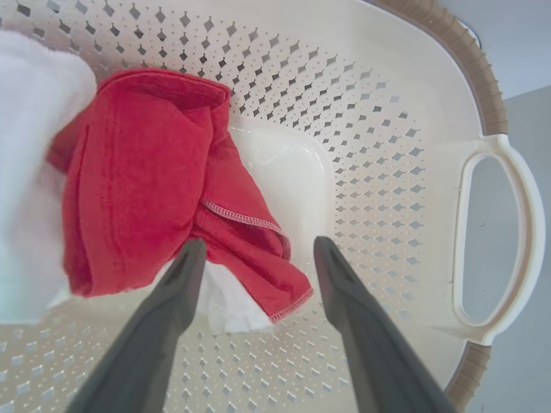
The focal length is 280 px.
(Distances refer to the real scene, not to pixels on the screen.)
Prompt: Between point 395,164 and point 46,390, how far is it? Tell me briefly.
Response: About 10.2 in, straight-line.

Prompt: Point 333,205 is how far from point 331,193? Tell me briefly.
Response: 0.4 in or so.

Prompt: Need depth of point 331,193 from the camera. Answer in a sentence.
Response: Point 331,193 sits about 9.4 in away.

Prompt: For the log: distance between point 272,337 and point 227,347? Tell me briefly.
Response: Roughly 1.4 in in a straight line.

Prompt: I'd like the distance from the camera to point 227,347. Tell me briefly.
Response: Maybe 8.5 in.

Prompt: Which one is closer to the lens, point 395,164 or point 335,135, in this image? Answer in a sentence.
Response: It's point 395,164.

